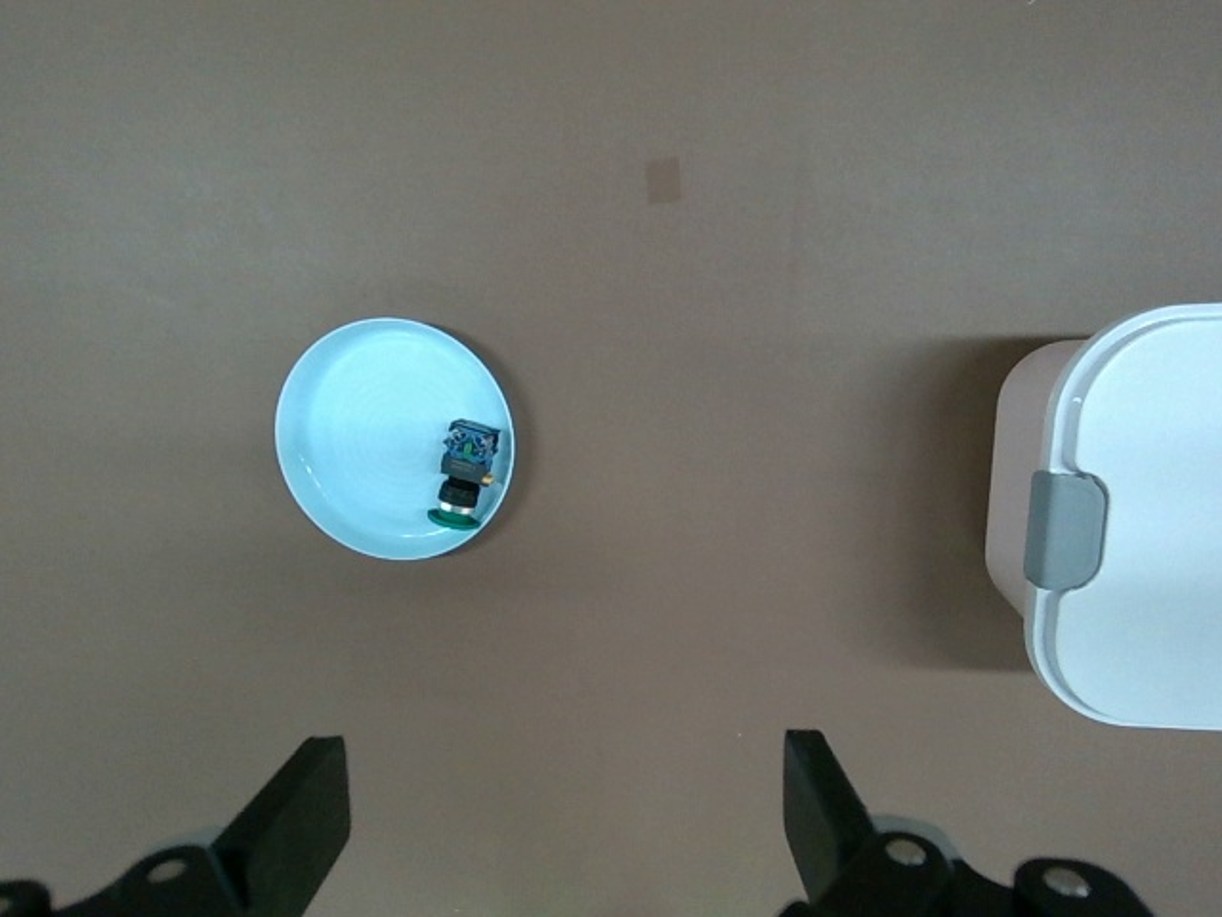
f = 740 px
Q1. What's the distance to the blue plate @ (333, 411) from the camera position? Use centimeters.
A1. approximately 57.3 centimeters

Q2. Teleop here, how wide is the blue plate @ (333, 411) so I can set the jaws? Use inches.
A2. approximately 7.3 inches

